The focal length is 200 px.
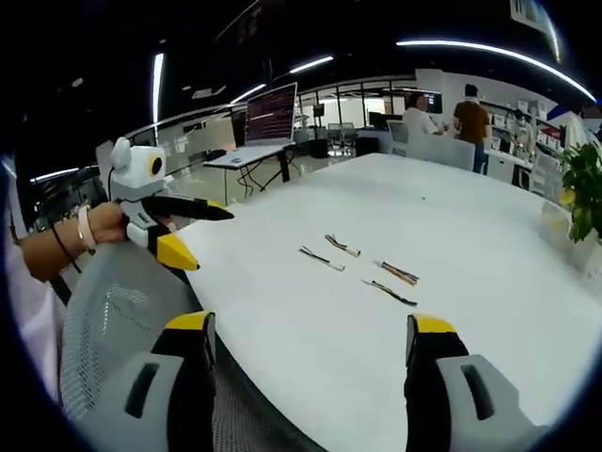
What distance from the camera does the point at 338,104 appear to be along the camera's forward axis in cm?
470.3

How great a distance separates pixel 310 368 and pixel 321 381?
0.021m

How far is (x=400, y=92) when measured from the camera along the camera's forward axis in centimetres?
374.4

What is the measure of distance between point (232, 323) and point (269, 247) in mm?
186

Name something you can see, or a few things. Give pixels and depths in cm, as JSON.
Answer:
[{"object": "dark monitor", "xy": [270, 115], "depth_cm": 71.9}]

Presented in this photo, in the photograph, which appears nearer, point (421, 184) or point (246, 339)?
point (246, 339)

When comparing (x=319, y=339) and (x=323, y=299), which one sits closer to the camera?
(x=319, y=339)

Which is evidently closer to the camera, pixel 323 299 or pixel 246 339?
pixel 246 339

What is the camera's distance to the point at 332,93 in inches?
186.38

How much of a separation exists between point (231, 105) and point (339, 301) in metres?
6.139

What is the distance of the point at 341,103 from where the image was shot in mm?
4776

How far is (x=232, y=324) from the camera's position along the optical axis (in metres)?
0.241

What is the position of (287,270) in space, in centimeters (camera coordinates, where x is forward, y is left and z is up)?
(33.1, 3.5, -7.1)

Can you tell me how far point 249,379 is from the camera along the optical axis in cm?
17.1

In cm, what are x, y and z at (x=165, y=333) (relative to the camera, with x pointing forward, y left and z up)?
(7.1, 7.3, -5.3)

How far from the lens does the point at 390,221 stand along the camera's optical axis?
1.419 feet

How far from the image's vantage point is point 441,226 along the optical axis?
38.7 cm

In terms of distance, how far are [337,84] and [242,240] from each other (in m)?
5.795
